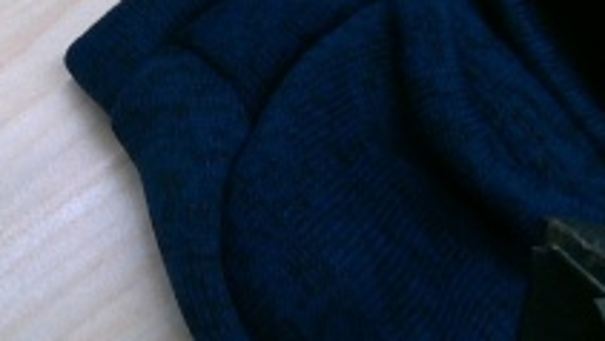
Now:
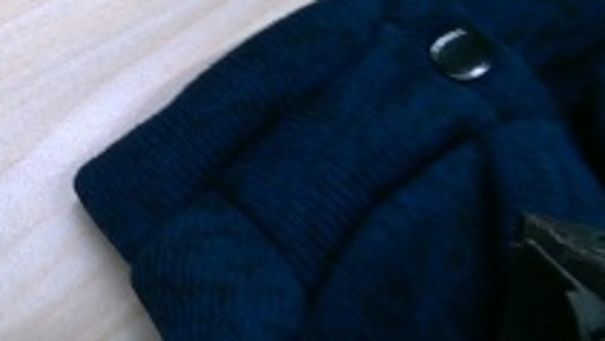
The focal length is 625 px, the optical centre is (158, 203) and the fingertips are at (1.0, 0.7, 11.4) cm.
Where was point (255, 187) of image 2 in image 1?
[204, 33]
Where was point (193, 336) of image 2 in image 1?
[159, 149]
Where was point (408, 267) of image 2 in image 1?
[328, 87]
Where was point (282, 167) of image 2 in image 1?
[226, 18]
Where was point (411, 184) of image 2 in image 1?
[332, 31]
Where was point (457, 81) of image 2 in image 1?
out of view
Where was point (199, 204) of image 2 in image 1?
[161, 53]
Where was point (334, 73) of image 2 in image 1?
out of view
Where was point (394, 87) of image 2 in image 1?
out of view
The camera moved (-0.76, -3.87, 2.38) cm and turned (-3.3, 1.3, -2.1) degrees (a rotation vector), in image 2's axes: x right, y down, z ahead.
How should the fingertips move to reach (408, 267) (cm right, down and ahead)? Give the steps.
Same point in image 1: (328, 87)
Lens distortion: small
Corrected for the turn = (328, 87) rotated by (3.3, -1.3, 2.1) degrees = (320, 56)
Disparity in y = 56 − 267 = -211 px
Pixels from centre = 56 − 203 = -147 px
Depth = (focal length × move down − pixels from centre × move ahead) / disparity = (625 × (-3.87) − (-147) × 2.38) / (-211) = (-2418.75 − (-349.86)) / (-211) = -2068.89 / (-211) = 9.8 cm
Right of the camera = (x − centre x) × depth / focal length = (408 − 158) × 9.8 / 625 = 3.9 cm
Down from the camera = (y − centre y) × depth / focal length = (267 − 203) × 9.8 / 625 = 1.0 cm
From the fingertips = (right, down, depth) − fingertips = (3.9, 1.0, 9.8) − (1.0, 0.7, 11.4) = (2.9, 0.3, -1.6) cm
Between the fingers? maybe
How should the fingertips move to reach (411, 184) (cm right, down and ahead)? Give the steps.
Same point in image 1: (332, 31)
Lens distortion: small
Corrected for the turn = (332, 31) rotated by (3.3, -1.3, 2.1) degrees = (327, -1)
Disparity in y = -1 − 184 = -185 px
Pixels from centre = -1 − 203 = -204 px
Depth = (focal length × move down − pixels from centre × move ahead) / disparity = (625 × (-3.87) − (-204) × 2.38) / (-185) = (-2418.75 − (-485.52)) / (-185) = -1933.23 / (-185) = 10.4 cm
Right of the camera = (x − centre x) × depth / focal length = (411 − 158) × 10.4 / 625 = 4.2 cm
Down from the camera = (y − centre y) × depth / focal length = (184 − 203) × 10.4 / 625 = -0.3 cm
From the fingertips = (right, down, depth) − fingertips = (4.2, -0.3, 10.4) − (1.0, 0.7, 11.4) = (3.2, -1.0, -1.0) cm
Between the fingers? maybe
